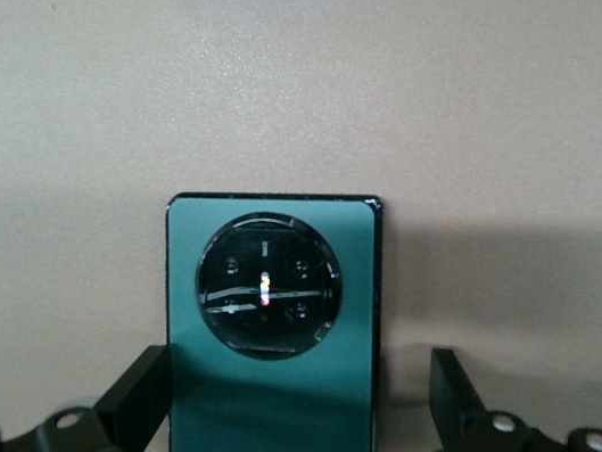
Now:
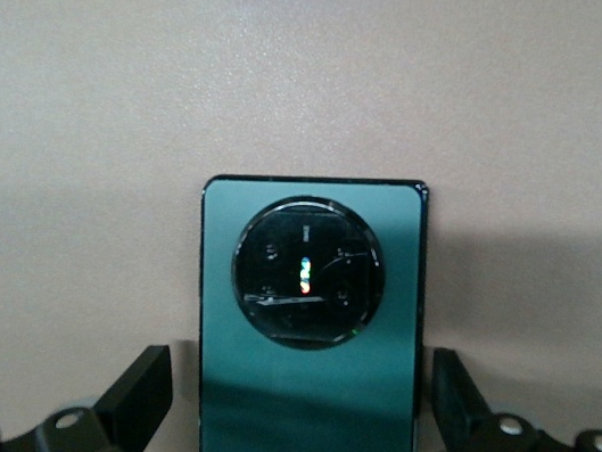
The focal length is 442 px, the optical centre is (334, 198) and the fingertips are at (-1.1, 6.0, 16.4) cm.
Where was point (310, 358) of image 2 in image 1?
[272, 367]
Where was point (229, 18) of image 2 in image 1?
[190, 40]
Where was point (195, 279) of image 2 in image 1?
[162, 292]
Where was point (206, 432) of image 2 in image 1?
[175, 432]
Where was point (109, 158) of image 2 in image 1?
[78, 177]
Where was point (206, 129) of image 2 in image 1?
[171, 147]
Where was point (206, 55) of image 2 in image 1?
[169, 75]
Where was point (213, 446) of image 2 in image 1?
[184, 448]
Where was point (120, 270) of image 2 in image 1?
[91, 285]
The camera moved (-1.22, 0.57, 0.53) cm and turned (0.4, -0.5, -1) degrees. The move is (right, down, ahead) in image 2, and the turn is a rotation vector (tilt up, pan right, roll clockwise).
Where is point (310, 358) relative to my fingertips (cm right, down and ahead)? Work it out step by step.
Match in image 1: (272, 367)
Lens distortion: small
Corrected for the turn = (272, 367) rotated by (-0.4, 0.5, 1) degrees = (273, 369)
Parallax in x = 273 - 310 = -37 px
Pixels from centre = 273 - 334 = -61 px
Depth = (focal length * move right - pixels from centre * move ahead) / parallax = (442 * (-1.22) - (-61) * 0.53) / (-37) = (-539.24 - (-32.33)) / (-37) = -506.91 / (-37) = 13.7 cm
Right of the camera = (x - centre x) * depth / focal length = (310 - 334) * 13.7 / 442 = -0.7 cm
Down from the camera = (y - centre y) * depth / focal length = (358 - 198) * 13.7 / 442 = 5.0 cm
From the fingertips = (right, down, depth) - fingertips = (-0.7, 5.0, 13.7) - (-1.1, 6.0, 16.4) = (0.4, -1.0, -2.7) cm
Is that point where the fingertips would close? maybe
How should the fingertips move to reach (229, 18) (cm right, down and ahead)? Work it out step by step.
Match in image 1: (190, 40)
Lens distortion: small
Corrected for the turn = (190, 40) rotated by (-0.4, 0.5, 1) degrees = (197, 41)
Parallax in x = 197 - 229 = -32 px
Pixels from centre = 197 - 334 = -137 px
Depth = (focal length * move right - pixels from centre * move ahead) / parallax = (442 * (-1.22) - (-137) * 0.53) / (-32) = (-539.24 - (-72.61)) / (-32) = -466.63 / (-32) = 14.6 cm
Right of the camera = (x - centre x) * depth / focal length = (229 - 334) * 14.6 / 442 = -3.5 cm
Down from the camera = (y - centre y) * depth / focal length = (18 - 198) * 14.6 / 442 = -5.9 cm
From the fingertips = (right, down, depth) - fingertips = (-3.5, -5.9, 14.6) - (-1.1, 6.0, 16.4) = (-2.4, -11.9, -1.8) cm
Is that point where the fingertips would close? no
